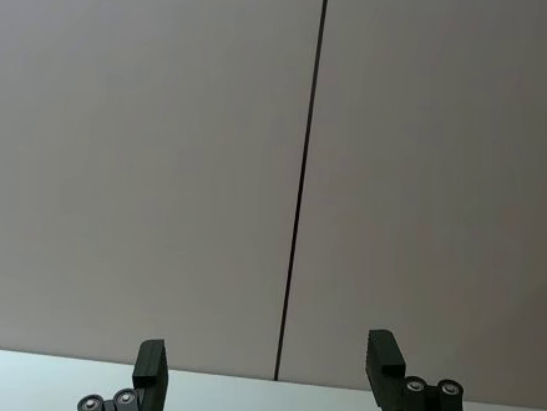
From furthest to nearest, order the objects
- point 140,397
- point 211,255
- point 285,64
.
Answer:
1. point 211,255
2. point 285,64
3. point 140,397

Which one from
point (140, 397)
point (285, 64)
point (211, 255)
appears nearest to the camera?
point (140, 397)

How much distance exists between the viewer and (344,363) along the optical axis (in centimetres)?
54.4

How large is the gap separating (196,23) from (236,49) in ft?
0.14

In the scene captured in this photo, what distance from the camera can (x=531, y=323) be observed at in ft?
1.74

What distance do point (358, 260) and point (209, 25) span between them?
276 mm

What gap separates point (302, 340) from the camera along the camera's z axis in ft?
1.76

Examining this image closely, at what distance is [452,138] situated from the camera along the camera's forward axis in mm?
481

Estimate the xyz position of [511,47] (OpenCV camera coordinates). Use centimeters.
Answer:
(21.9, -14.5, 45.8)

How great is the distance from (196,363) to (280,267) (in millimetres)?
148

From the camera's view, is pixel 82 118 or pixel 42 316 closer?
pixel 82 118

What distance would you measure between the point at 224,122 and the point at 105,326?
0.26 meters

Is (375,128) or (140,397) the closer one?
(140,397)

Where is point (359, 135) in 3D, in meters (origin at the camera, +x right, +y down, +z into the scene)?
(0.083, -0.068, 0.481)

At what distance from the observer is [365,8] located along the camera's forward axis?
0.45 metres

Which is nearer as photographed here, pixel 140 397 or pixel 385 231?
pixel 140 397

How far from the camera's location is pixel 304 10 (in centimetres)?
45.3

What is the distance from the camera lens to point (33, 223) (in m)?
0.50

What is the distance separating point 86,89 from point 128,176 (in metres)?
0.09

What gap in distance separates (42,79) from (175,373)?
1.103 ft

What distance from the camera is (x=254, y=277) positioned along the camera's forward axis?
519mm

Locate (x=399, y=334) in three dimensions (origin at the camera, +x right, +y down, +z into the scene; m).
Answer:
(0.136, 0.140, 0.535)

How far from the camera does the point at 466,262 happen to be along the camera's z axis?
0.51m
